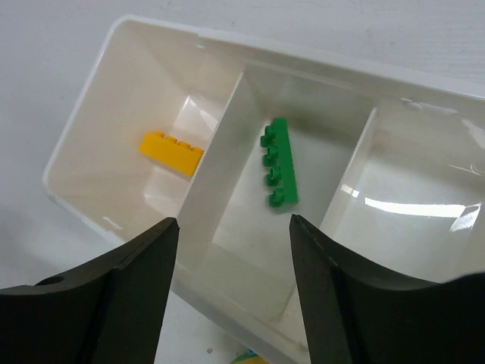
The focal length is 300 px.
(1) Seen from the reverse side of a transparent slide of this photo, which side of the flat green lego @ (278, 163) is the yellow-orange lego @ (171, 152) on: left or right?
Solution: Right
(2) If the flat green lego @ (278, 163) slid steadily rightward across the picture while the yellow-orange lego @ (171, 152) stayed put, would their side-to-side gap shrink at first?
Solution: No
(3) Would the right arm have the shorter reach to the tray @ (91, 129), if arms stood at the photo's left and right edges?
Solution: No
